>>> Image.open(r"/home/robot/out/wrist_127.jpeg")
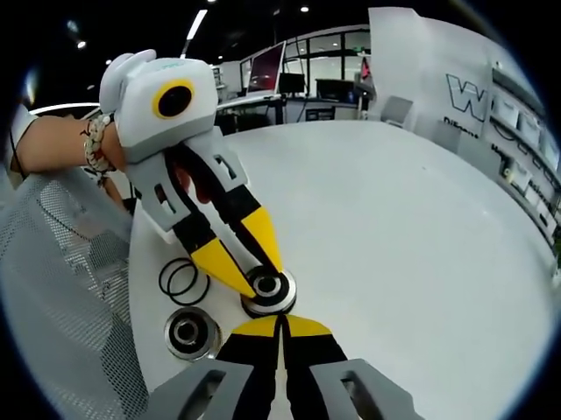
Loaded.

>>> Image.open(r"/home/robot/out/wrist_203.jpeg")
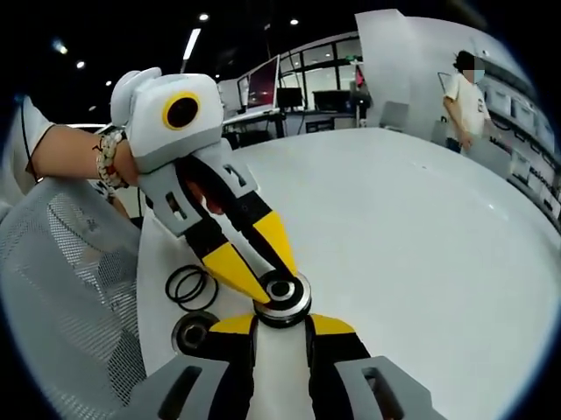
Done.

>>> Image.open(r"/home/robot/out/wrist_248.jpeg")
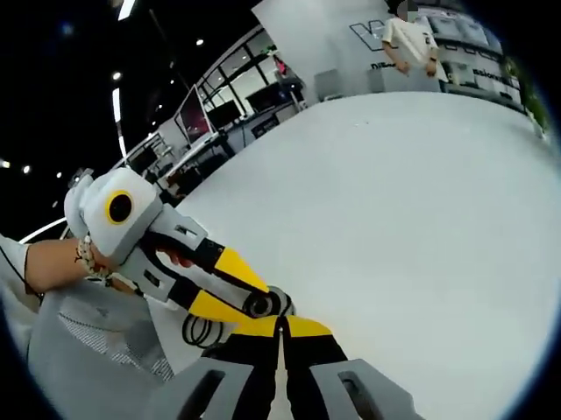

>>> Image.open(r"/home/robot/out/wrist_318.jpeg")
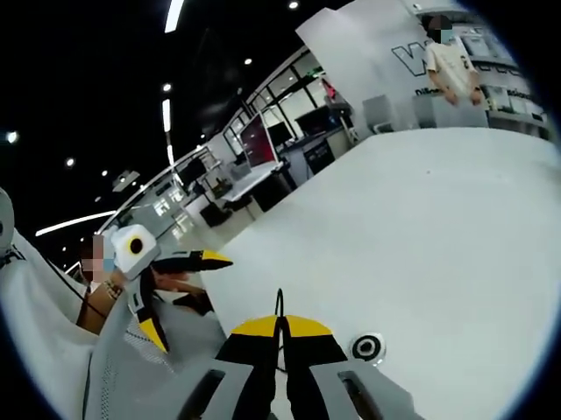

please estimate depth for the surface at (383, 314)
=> 19 centimeters.
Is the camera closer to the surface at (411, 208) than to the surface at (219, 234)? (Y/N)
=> Y.
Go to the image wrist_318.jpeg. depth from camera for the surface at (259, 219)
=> 66 centimeters.
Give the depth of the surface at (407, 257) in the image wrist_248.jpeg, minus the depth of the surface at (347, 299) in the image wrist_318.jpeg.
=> -10 centimeters.
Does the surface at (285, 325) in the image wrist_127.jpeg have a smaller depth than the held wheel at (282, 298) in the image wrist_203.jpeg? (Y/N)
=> Y.
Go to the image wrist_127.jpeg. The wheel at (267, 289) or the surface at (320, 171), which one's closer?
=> The wheel at (267, 289).
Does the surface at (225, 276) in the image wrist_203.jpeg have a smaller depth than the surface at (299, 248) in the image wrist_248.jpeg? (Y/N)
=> Y.
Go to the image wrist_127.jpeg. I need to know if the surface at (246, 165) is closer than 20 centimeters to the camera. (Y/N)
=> N.
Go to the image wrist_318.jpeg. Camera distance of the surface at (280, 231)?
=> 51 centimeters.
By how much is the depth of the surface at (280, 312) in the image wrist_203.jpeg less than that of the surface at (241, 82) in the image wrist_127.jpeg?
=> 411 centimeters.
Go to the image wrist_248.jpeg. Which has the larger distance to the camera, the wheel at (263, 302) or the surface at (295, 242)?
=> The surface at (295, 242).
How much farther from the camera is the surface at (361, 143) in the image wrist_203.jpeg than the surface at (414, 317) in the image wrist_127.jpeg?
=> 42 centimeters.
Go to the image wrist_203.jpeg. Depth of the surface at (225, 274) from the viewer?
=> 11 centimeters.
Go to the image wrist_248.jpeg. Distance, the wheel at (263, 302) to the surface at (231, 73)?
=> 453 centimeters.
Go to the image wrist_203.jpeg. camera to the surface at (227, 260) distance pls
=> 11 centimeters.
